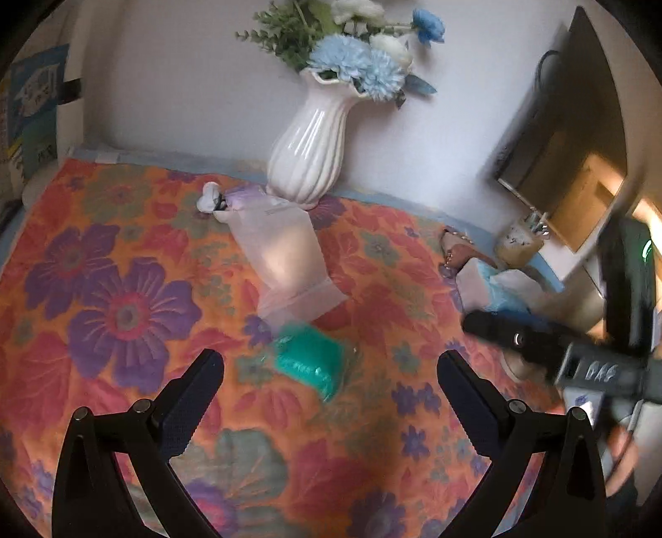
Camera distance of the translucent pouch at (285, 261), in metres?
It's 0.201 metres away.
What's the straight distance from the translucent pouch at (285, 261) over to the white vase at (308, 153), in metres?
Around 0.137 metres, point to point.
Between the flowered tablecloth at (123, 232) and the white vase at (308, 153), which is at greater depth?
Farther: the white vase
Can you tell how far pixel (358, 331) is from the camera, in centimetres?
Somewhere near 22.4 centimetres.
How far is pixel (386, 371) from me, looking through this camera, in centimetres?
It's 20.4 centimetres away.
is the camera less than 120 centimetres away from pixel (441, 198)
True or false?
true
